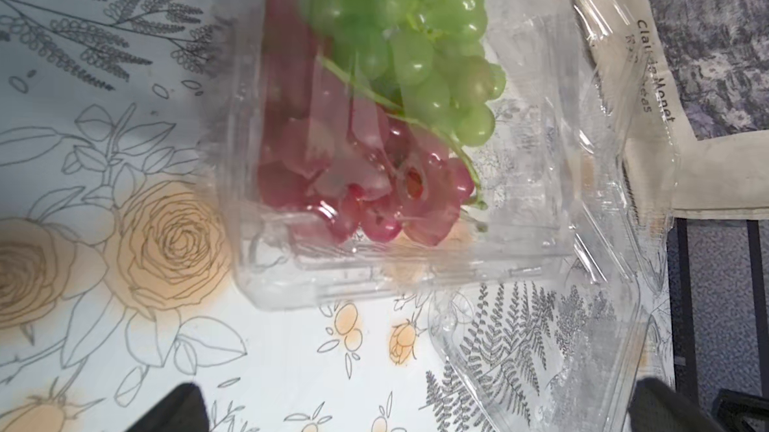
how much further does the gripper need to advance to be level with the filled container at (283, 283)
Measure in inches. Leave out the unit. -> 2.6
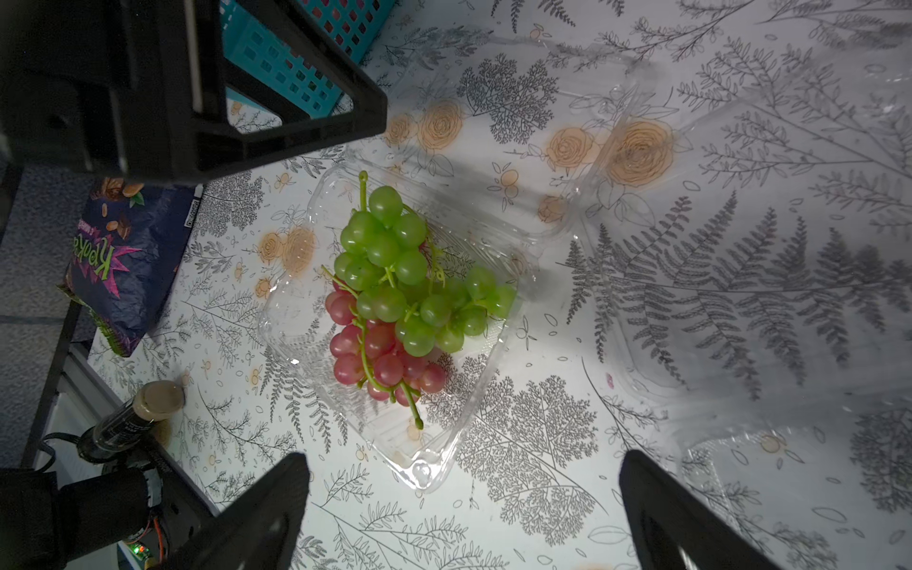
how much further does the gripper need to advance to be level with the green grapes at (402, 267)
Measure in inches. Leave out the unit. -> 3.9
